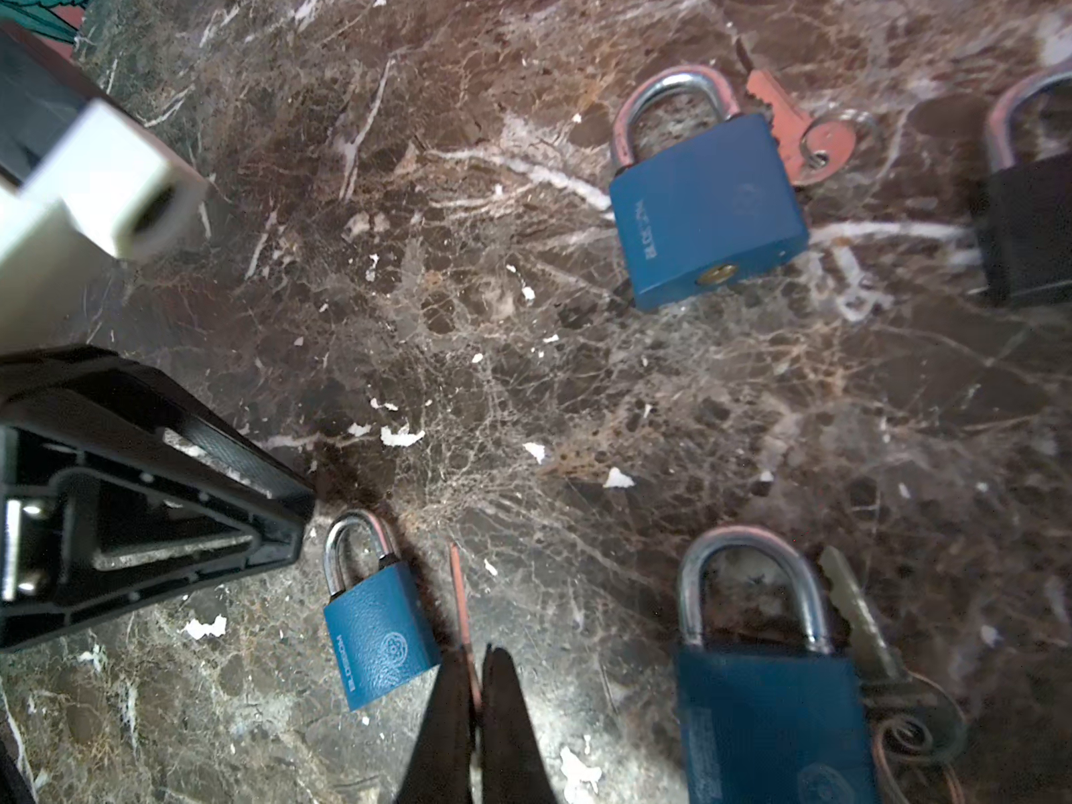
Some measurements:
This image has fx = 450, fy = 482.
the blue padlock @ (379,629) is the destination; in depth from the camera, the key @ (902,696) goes farther
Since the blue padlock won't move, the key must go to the left in the image to meet it.
